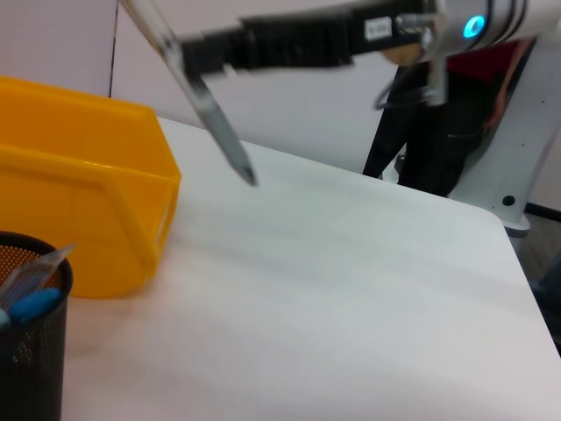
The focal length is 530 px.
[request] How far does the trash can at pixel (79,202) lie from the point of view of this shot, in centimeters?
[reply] The camera is 36.8 centimeters from the trash can at pixel (79,202).
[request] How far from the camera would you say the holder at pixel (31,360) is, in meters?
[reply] Close to 0.265 meters.
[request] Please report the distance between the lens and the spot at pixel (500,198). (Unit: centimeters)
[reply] 203.1 centimeters, roughly.
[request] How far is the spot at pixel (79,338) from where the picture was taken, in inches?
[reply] That's 15.1 inches.
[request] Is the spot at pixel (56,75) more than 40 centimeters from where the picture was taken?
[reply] Yes
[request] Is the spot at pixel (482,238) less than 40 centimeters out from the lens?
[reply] No
